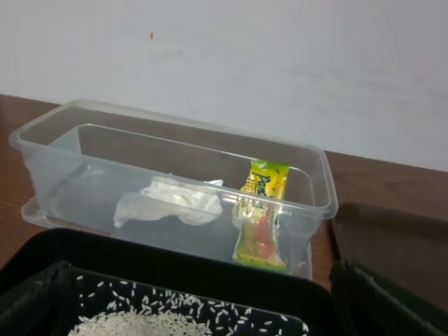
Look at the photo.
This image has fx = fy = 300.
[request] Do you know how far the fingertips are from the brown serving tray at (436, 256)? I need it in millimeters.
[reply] Approximately 404 millimetres.
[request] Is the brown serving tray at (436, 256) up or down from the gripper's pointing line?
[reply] Down.
